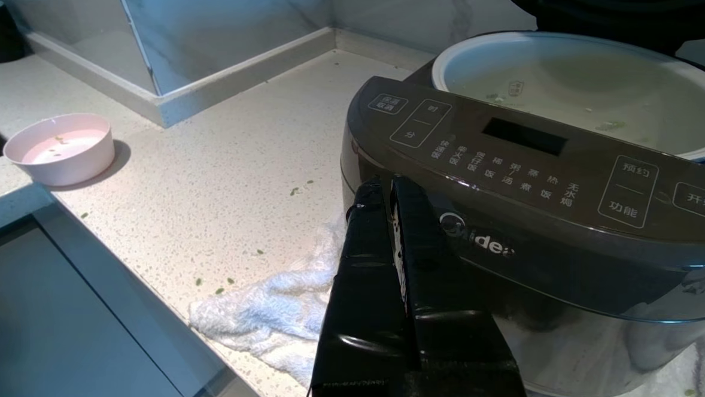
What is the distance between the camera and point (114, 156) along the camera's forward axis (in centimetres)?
55.3

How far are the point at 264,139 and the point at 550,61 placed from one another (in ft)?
1.26

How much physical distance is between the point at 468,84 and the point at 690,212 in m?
0.27

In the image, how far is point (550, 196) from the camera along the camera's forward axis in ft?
0.58

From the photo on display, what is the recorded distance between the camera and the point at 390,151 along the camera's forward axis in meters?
0.21

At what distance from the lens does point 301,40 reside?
30.21 inches

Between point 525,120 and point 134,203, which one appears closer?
point 525,120

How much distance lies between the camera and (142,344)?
796 mm

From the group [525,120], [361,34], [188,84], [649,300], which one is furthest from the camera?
[361,34]

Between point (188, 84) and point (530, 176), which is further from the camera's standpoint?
point (188, 84)

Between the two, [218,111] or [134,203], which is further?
[218,111]

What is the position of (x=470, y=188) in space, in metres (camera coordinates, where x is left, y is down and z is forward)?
(-0.057, -0.004, 0.188)

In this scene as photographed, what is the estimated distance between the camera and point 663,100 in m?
0.36

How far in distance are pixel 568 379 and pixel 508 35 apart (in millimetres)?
333

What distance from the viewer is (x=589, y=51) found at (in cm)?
39.3

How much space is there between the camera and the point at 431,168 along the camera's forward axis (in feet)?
0.66

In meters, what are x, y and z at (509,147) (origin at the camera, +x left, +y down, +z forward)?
(-0.083, -0.027, 0.204)

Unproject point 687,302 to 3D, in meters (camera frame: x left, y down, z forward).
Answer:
(-0.147, 0.046, 0.165)

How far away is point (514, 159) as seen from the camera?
0.20 metres

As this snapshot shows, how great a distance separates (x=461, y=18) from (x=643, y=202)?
569 mm

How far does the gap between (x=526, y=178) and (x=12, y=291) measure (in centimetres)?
69.6

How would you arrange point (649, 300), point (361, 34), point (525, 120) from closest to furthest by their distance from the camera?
point (649, 300)
point (525, 120)
point (361, 34)

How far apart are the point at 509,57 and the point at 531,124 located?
0.773 ft
